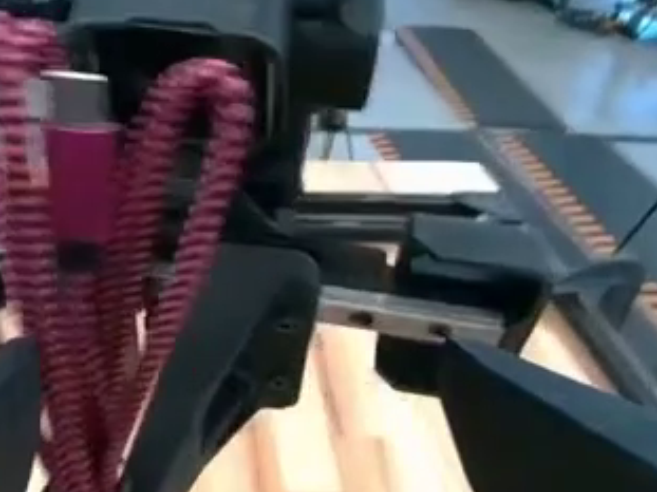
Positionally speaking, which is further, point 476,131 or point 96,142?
point 476,131

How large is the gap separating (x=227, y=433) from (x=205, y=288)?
0.135 feet

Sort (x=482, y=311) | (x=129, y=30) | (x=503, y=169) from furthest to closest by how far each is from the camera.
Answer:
(x=503, y=169) → (x=482, y=311) → (x=129, y=30)

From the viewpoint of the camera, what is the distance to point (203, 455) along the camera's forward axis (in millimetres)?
161

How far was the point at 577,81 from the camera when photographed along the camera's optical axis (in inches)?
158.90

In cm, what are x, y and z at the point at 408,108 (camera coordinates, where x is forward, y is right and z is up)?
(343.6, 36.5, 65.9)

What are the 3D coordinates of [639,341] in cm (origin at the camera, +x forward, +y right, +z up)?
(216.9, 86.4, -27.2)

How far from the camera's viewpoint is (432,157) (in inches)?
118.73

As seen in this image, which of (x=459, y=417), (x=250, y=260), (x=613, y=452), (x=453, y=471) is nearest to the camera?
(x=613, y=452)

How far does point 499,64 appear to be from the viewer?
162.38 inches

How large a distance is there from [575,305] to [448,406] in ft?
2.110

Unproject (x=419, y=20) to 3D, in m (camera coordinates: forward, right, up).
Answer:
(4.657, 0.563, 1.470)

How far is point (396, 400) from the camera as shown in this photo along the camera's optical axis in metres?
0.582

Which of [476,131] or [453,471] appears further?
[476,131]

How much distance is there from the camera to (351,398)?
57.4 centimetres

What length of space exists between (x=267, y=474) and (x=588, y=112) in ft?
11.531

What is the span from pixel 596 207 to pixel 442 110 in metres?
0.927

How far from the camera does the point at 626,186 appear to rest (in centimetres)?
303.2

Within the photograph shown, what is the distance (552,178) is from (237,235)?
9.731 ft

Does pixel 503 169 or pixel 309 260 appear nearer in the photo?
pixel 309 260

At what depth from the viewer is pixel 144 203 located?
124 millimetres

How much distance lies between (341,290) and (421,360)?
0.130 ft

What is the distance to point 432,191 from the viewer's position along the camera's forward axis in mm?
870
